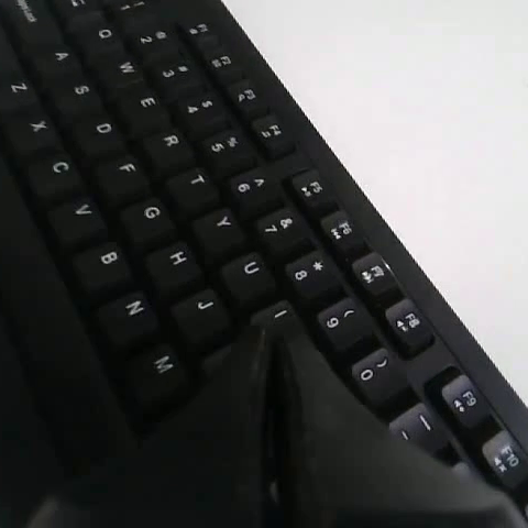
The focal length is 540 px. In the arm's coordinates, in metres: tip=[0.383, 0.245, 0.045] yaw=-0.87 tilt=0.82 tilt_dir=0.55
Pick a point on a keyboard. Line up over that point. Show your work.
Keyboard: pixel (130, 200)
Where the gripper would land: (245, 418)
Offset right in the image ≈ -0.041 m
Offset up in the image ≈ 0.068 m
Image right, in the arm's axes = (cos(yaw), sin(yaw)) = (cos(-0.87), sin(-0.87)) = (0.645, -0.764)
Image up, in the arm's axes = (-sin(yaw), cos(yaw)) = (0.764, 0.645)
Move = offset right × image right + offset up × image up = -0.041 × (0.645, -0.764) + 0.068 × (0.764, 0.645) = (0.026, 0.075) m
New position = tip + move = (0.383, 0.245) + (0.026, 0.075) = (0.409, 0.320) m
Distance to move = √(0.026² + 0.075²) = 0.079 m
Lined up already (within 0.02 m)? 0.079 ≥ 0.02, so no
